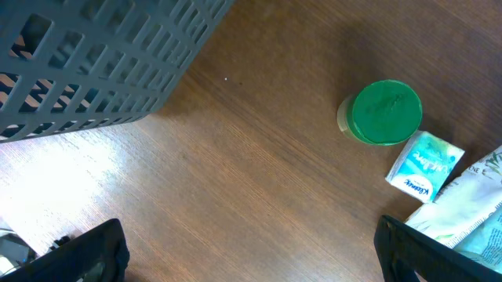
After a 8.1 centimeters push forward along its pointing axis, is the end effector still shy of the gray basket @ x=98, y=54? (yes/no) yes
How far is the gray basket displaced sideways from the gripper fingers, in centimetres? 11.3 left
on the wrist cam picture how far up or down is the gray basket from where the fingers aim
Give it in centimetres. 4.8 up
